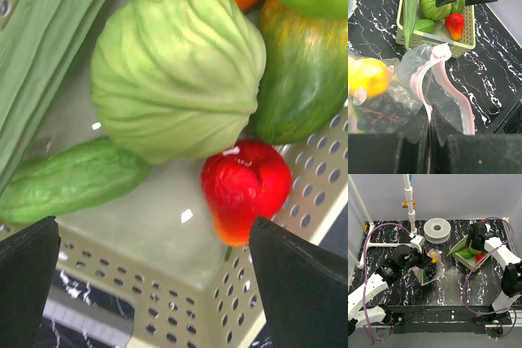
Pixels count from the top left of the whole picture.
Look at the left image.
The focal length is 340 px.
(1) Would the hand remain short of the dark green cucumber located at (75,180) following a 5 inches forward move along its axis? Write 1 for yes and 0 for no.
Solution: 0
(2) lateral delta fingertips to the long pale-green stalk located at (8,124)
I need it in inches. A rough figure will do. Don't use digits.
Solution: Three inches to the left
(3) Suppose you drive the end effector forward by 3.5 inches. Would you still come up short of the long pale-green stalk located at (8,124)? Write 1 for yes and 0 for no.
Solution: 0
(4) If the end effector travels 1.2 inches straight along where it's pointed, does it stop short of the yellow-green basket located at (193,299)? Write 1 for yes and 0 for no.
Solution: 0
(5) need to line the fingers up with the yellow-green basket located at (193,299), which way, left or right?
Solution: Right
